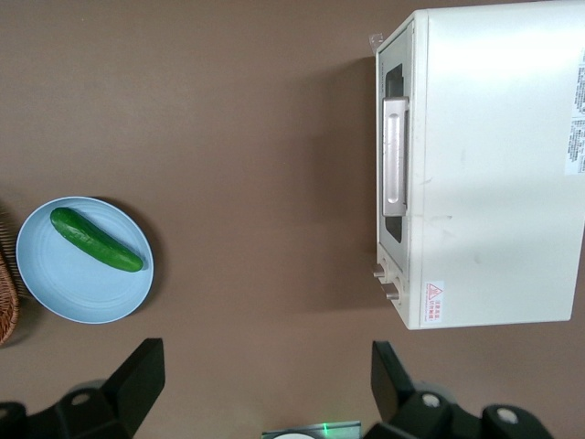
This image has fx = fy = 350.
Find the depth of the plate at (55, 284). In mm, please. Roughly is fine. Number only.
=> 608
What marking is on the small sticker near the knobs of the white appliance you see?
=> It has a red warning triangle with red writing below it.
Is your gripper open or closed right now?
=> It is open, with a wide gap between the two black fingers.
Estimate the camera's range to the oven at (494, 164). In mm, please. Roughly is fine. Number only.
=> 383
What is the depth value of the point at (511, 317)? In mm, please. Roughly is fine. Number only.
=> 430
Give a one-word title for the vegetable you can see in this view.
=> Cucumber
